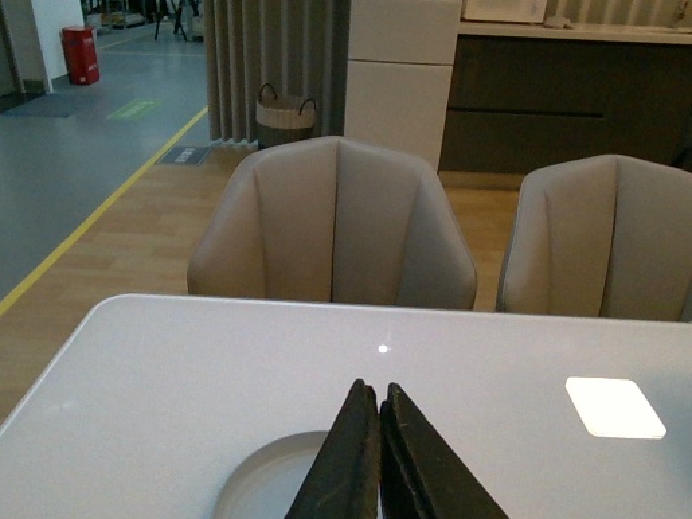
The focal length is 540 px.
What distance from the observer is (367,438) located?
79 millimetres

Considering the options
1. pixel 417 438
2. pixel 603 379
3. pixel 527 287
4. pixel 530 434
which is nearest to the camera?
pixel 417 438

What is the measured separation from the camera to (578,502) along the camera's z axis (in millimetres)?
506

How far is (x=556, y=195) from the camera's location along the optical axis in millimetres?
919

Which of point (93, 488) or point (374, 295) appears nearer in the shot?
point (93, 488)

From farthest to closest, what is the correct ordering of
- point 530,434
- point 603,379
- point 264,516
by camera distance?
point 603,379
point 530,434
point 264,516

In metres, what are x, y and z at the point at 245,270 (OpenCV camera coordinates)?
(-0.171, 0.020, 0.904)

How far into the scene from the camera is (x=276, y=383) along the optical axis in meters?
0.643

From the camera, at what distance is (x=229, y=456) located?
52.8 cm

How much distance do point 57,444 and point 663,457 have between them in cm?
63.5

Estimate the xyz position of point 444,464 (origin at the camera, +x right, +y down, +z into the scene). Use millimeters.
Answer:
(14, 29, 75)

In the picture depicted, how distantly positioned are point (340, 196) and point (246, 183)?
0.164 meters

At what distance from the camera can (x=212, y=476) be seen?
0.504 meters

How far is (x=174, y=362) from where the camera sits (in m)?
0.671

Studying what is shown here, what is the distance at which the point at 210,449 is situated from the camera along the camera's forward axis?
1.764 ft

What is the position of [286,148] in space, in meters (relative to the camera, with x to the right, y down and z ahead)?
(-0.103, -0.191, 0.934)

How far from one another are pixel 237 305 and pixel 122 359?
19.4cm

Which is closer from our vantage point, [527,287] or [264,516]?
[264,516]

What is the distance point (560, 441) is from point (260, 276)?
549 millimetres

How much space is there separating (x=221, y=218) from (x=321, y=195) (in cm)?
17.8

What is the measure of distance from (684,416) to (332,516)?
0.694 m

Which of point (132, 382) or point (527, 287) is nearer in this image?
point (132, 382)

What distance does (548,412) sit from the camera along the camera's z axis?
0.619 metres
